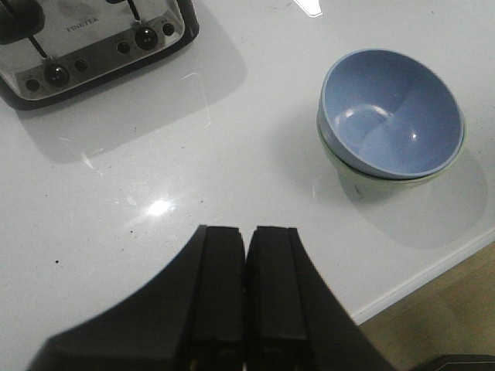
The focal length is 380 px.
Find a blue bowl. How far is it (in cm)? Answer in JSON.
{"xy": [390, 121], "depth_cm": 40.0}
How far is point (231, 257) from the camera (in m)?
0.098
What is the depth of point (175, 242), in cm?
38.2
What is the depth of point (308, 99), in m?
0.457
